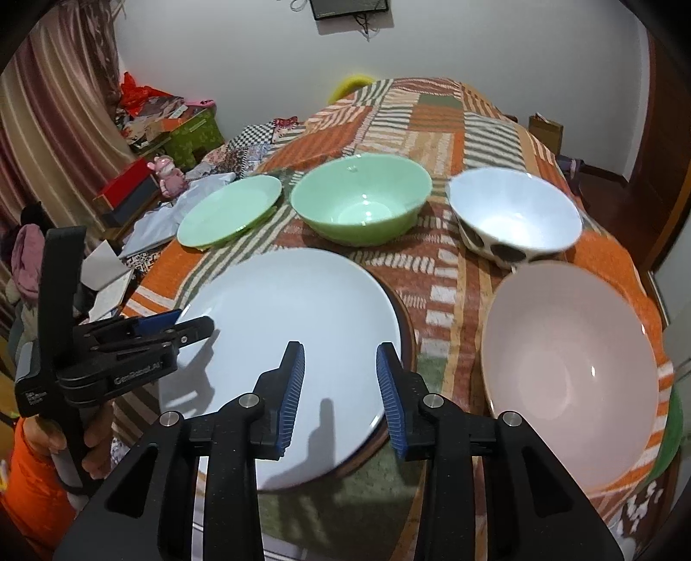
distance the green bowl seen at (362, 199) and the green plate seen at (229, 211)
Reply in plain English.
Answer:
Straight-line distance, the green bowl seen at (362, 199) to the green plate seen at (229, 211): 22.5cm.
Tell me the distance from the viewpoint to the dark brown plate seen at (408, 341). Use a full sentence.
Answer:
The estimated depth of the dark brown plate seen at (408, 341) from the camera is 16.5cm.
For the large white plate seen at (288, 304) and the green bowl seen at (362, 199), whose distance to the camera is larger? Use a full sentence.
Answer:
Of the large white plate seen at (288, 304) and the green bowl seen at (362, 199), the more distant from the viewpoint is the green bowl.
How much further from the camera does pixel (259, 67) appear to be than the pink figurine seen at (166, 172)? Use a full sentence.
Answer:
In this image, pixel (259, 67) is behind the pink figurine seen at (166, 172) by roughly 31.4cm.
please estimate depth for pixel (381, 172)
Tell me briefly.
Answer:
In camera coordinates, pixel (381, 172) has a depth of 30.0cm.
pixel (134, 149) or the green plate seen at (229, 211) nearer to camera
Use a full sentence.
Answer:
Looking at pixel (134, 149) and the green plate seen at (229, 211), what sits nearer the lens is the green plate seen at (229, 211).
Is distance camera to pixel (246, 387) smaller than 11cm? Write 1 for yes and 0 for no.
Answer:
0
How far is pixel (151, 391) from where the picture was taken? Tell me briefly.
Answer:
Pixel (151, 391) lies at roughly 19.4cm from the camera.
